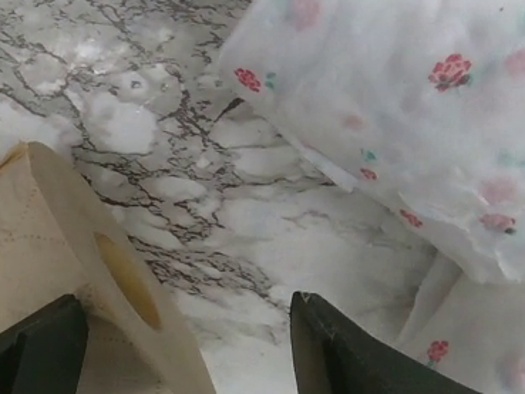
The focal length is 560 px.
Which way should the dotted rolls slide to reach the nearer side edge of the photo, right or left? right
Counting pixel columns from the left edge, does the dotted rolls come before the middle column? no
